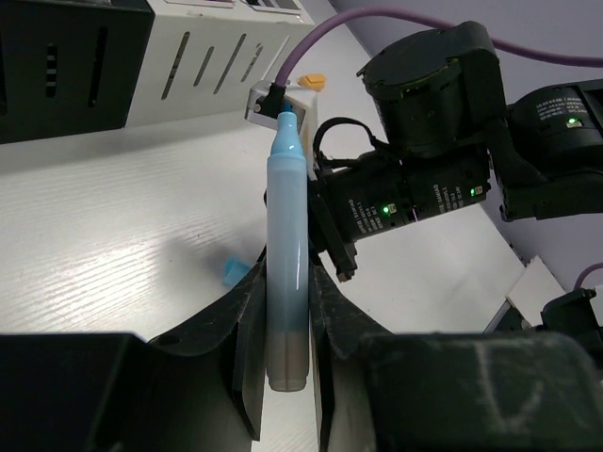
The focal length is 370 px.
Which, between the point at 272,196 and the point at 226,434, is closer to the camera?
the point at 226,434

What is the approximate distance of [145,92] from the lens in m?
0.325

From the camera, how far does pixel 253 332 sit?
80 mm

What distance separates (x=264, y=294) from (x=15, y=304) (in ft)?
0.739

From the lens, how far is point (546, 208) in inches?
8.73

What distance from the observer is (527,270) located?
2.100 feet

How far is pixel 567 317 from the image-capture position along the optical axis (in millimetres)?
406

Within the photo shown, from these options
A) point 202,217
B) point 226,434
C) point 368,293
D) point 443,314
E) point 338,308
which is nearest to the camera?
point 226,434

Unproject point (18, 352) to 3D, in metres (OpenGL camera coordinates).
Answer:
(-0.027, -0.011, -0.034)

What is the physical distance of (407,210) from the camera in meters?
0.259

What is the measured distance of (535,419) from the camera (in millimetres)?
30

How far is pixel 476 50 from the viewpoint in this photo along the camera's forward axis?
187mm

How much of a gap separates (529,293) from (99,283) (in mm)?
629

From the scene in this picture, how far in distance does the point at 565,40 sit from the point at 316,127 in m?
0.558

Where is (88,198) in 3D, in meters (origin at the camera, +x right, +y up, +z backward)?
(-0.177, 0.027, -0.300)

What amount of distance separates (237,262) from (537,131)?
0.254 metres

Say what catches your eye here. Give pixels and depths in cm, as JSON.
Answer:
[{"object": "uncapped light-blue pen", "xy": [285, 245], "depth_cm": 12.2}, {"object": "cap", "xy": [233, 271], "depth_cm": 33.6}]

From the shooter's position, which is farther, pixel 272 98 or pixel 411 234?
pixel 411 234
